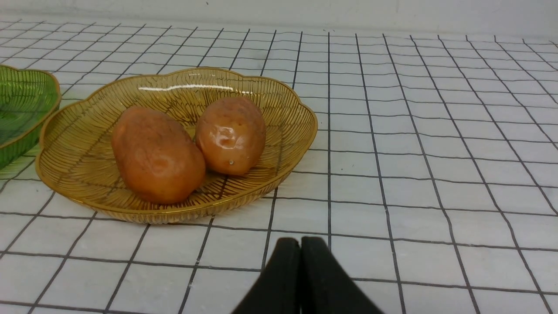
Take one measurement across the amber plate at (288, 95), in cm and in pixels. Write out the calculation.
Physical size ≈ 24.1 cm
Edge pixels: (35, 166), (317, 126)
Size in the image = √((317 − 35)² + (166 − 126)²) = 285 px
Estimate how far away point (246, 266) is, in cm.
28.9
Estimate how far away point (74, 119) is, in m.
0.400
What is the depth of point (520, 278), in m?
0.285
